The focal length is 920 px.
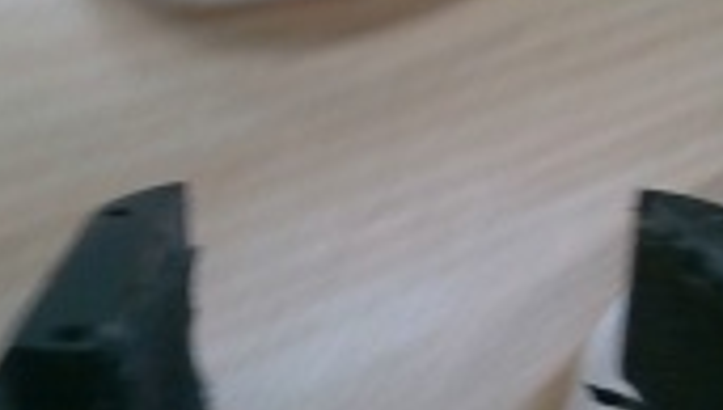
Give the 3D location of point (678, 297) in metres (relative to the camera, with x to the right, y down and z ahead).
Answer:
(0.030, 0.009, 0.089)

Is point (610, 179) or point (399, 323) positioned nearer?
point (399, 323)

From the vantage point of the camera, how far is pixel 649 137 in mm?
166

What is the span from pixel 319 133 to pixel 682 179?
64 mm

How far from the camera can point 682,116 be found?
0.171m

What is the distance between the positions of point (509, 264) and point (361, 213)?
0.024 m

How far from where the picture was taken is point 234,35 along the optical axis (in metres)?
0.158

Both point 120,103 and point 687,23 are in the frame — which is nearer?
point 120,103

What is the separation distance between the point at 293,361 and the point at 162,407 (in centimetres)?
4.5

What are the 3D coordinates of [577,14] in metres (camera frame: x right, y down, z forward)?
(0.041, -0.036, 0.180)

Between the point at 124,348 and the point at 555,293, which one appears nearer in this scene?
the point at 124,348

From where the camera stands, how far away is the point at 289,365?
12.7 cm

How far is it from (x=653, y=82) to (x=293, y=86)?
69mm

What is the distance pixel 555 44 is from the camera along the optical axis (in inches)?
6.86

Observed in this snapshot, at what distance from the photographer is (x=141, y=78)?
14.8cm

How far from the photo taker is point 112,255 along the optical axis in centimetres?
8.5

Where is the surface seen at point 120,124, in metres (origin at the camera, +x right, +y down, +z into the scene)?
(-0.038, -0.012, 0.142)

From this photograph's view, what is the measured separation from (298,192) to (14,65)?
4.9cm

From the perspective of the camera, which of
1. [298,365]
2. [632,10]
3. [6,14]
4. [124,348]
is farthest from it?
[632,10]

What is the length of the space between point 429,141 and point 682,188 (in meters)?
0.046

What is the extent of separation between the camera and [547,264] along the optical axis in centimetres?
14.6

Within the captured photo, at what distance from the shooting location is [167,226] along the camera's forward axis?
3.69 inches

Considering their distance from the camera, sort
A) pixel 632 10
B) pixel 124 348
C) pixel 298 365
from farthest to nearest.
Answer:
pixel 632 10, pixel 298 365, pixel 124 348
